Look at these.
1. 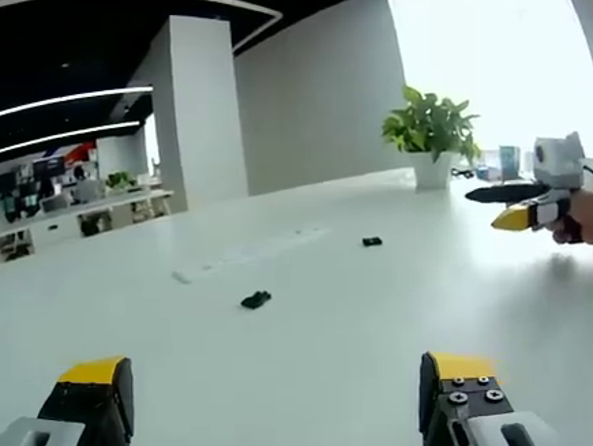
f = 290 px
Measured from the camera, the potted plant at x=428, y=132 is 83.1cm away.
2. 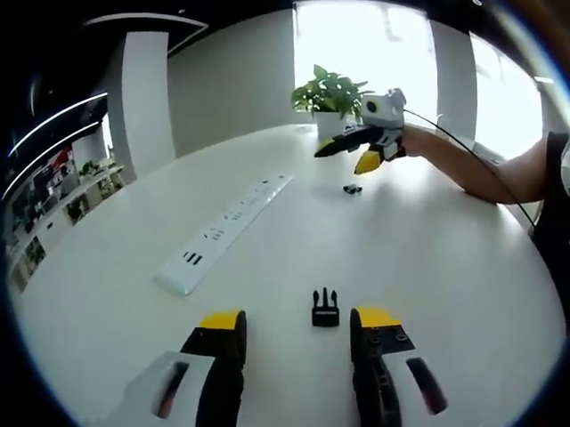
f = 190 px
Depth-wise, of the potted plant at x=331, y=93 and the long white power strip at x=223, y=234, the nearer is the long white power strip.
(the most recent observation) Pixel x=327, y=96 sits 66.9cm from the camera.
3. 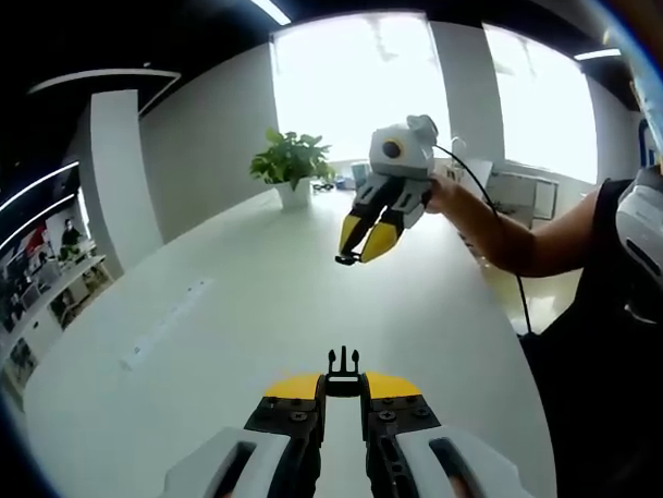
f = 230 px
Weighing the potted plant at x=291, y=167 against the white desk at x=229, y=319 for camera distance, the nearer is the white desk.
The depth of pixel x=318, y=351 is 26.8cm.
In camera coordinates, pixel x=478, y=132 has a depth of 174.9cm.
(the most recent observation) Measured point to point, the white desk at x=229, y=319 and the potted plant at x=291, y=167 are 68.4cm apart.
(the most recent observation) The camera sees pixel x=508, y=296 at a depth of 129.3cm.
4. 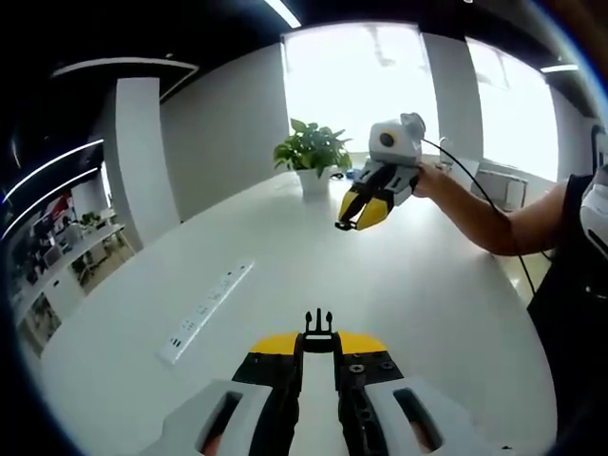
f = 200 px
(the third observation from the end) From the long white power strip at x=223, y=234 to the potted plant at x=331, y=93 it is 76.3cm.
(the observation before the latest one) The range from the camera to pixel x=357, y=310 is 33.2cm.
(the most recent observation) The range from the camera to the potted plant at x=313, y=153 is 78.8cm.
